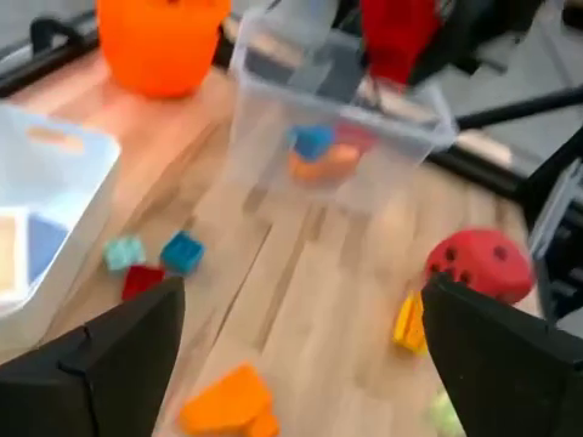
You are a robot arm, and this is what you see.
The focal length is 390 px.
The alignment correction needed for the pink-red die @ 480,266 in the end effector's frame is 0.216 metres to the right and 0.130 metres down.
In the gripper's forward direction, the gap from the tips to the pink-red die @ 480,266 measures 0.277 metres.
